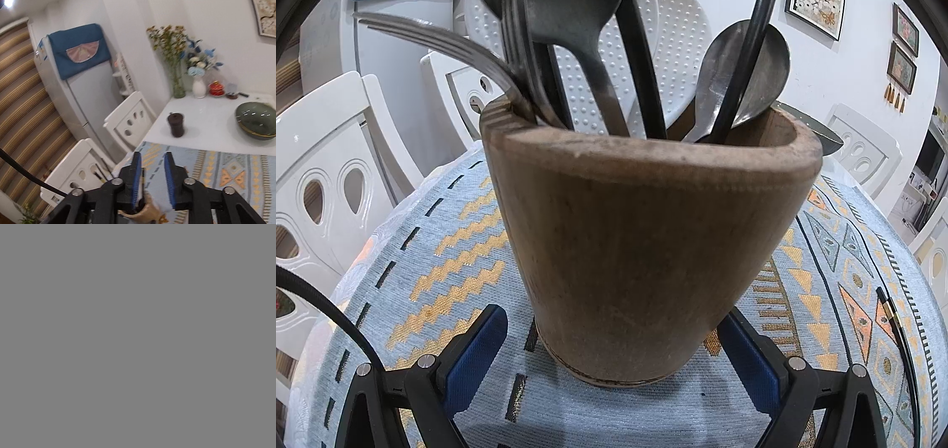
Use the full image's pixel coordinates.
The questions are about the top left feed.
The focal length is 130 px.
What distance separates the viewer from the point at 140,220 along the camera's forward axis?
248 mm

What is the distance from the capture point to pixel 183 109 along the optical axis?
77.9 centimetres

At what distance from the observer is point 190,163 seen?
442 millimetres

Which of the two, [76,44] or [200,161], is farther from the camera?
[76,44]

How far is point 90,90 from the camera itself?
103.1 centimetres

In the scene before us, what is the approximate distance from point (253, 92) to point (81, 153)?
1.112 meters

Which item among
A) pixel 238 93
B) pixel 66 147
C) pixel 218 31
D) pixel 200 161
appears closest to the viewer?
pixel 200 161

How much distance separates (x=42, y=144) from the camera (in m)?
1.181

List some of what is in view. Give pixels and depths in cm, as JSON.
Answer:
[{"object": "dark green bowl", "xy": [259, 123], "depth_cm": 42.4}, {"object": "dark ribbed cup", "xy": [176, 125], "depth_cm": 54.9}]

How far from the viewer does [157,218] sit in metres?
0.281

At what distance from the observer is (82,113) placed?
0.986m

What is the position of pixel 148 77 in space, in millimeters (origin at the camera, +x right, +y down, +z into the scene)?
(66, -237, 869)

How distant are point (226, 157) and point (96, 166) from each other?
1.839ft

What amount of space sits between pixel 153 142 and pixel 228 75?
678mm

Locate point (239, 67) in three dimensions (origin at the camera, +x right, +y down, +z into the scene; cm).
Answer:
(65.0, -31.2, 63.7)

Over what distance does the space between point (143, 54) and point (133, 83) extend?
24.8cm

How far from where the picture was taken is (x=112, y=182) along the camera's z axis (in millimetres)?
73

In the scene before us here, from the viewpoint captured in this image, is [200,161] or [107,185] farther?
[200,161]
